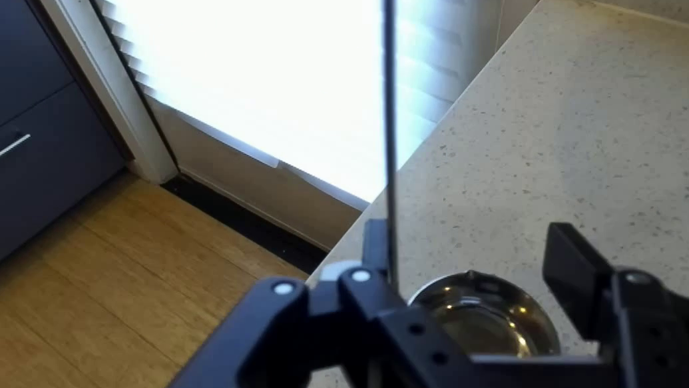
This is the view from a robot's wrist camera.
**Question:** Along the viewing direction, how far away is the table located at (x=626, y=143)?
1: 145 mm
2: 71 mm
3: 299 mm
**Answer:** 3

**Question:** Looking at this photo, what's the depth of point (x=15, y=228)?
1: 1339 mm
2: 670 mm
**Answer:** 1

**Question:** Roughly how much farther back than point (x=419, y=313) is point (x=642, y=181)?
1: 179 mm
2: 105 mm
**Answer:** 1

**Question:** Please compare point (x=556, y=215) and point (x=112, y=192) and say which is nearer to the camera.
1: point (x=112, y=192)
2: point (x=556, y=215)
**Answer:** 2

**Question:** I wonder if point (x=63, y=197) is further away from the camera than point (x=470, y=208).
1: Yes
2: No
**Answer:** 1

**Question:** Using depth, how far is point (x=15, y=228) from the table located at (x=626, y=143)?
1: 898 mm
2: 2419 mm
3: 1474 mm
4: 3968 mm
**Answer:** 3

